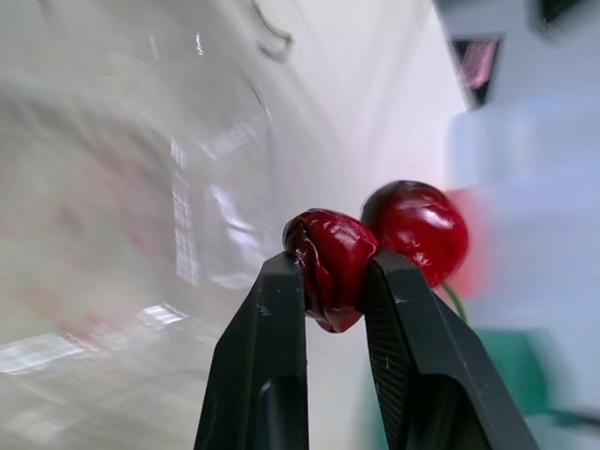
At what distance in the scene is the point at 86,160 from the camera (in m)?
0.207

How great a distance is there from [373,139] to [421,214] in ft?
1.192

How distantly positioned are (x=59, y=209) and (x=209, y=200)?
0.093 m

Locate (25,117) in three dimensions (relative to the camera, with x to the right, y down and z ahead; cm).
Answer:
(-13.5, -5.3, 18.6)

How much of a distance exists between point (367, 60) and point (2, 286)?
0.416 metres

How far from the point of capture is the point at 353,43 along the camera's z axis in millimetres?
431

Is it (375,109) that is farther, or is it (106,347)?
(375,109)

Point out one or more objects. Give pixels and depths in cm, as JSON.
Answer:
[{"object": "dark cherry", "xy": [329, 268], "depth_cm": 8.6}]

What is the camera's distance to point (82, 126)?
206 mm

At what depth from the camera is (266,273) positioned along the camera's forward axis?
0.079m

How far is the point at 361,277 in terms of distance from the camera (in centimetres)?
8.6

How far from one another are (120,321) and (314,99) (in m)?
0.260

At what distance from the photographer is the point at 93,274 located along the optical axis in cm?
20.6

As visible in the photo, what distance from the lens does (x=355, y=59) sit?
0.432m

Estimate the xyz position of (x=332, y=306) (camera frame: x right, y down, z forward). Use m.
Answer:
(0.007, 0.018, 0.087)

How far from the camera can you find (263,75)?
1.036 ft

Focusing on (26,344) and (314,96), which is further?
(314,96)

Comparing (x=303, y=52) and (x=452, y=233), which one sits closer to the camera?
(x=452, y=233)
